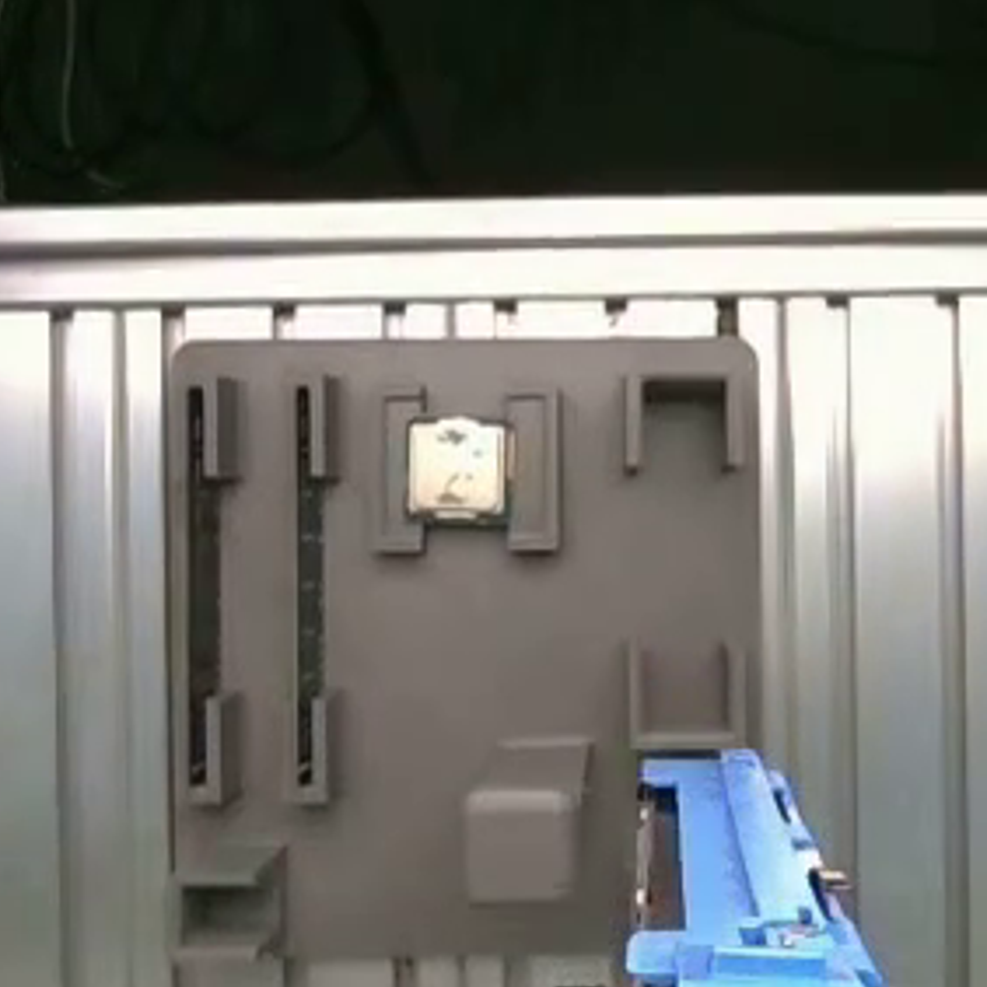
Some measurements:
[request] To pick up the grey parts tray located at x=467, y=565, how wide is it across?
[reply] 7.8in
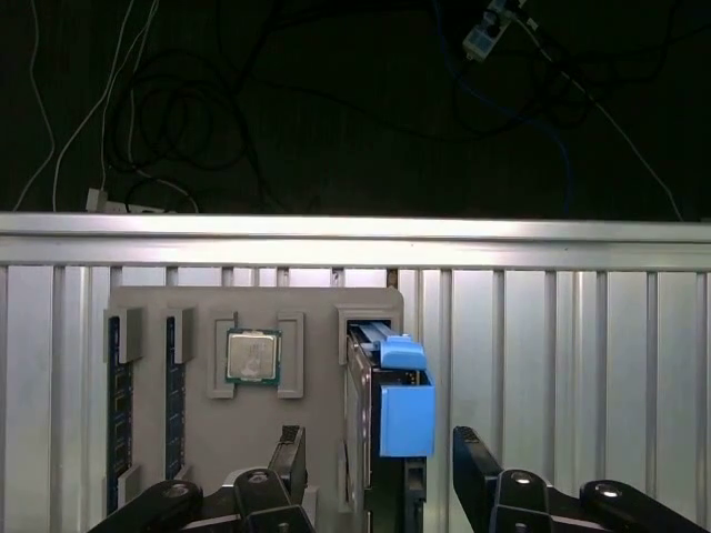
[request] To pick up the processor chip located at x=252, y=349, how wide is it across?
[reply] 1.4in
